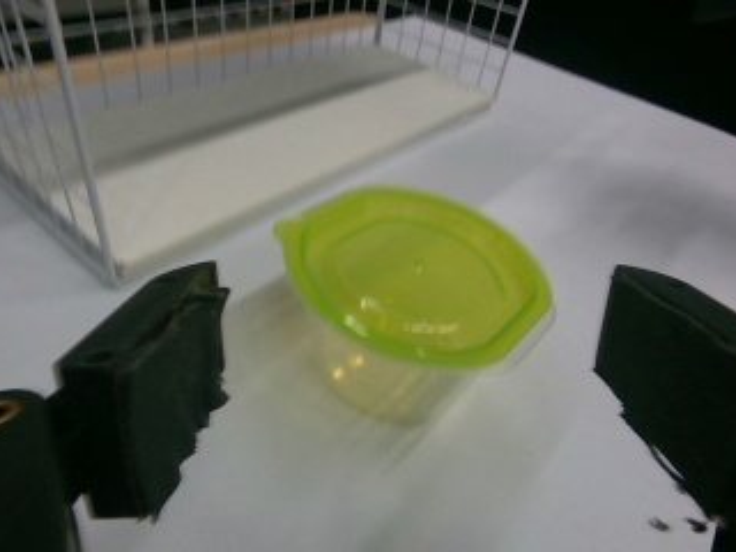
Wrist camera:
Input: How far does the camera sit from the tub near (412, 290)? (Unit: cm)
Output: 19.5 centimeters
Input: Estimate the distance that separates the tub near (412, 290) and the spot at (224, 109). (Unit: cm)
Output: 26.0 centimeters
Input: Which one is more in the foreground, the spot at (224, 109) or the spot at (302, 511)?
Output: the spot at (302, 511)
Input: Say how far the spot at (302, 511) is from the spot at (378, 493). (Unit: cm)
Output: 3.0 centimeters
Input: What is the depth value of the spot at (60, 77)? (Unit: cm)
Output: 17.8 centimeters
